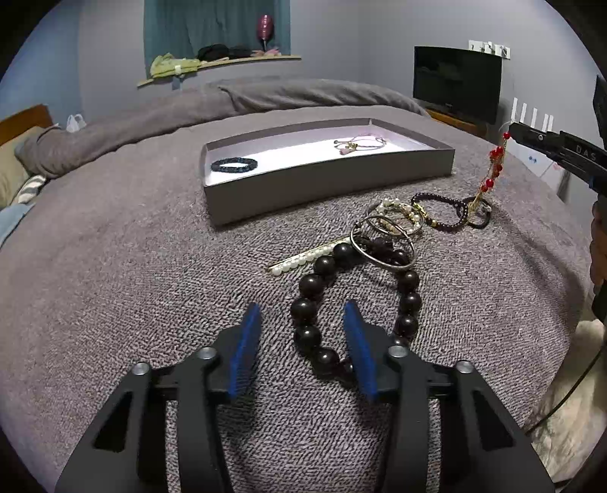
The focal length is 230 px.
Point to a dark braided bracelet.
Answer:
[234,164]

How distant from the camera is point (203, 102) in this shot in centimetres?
63.3

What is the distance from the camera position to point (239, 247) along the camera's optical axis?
0.16 meters

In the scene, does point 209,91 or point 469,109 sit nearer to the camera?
point 209,91

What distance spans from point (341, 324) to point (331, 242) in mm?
58

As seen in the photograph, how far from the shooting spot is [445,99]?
108.1cm

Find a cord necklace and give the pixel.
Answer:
[359,144]

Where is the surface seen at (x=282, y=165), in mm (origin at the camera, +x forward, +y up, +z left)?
(284, 108, 27)

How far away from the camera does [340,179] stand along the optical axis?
0.20m

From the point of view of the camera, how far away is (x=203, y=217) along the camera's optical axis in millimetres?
201

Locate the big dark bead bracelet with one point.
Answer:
(311,286)

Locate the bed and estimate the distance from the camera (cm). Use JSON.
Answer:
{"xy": [113, 284], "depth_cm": 13.4}

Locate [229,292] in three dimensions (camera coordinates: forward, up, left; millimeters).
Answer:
(132, -25, 44)

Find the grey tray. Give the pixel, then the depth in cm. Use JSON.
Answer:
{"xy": [330, 178], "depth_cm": 19.0}

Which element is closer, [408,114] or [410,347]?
[410,347]

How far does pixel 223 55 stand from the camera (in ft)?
5.25

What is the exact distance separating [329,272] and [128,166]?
20.76 inches

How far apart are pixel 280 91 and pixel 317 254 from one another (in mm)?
768

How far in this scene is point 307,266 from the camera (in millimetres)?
146

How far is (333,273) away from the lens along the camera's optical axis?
5.46 inches

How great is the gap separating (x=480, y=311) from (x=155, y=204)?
0.34 meters

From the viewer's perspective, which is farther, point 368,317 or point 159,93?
point 159,93
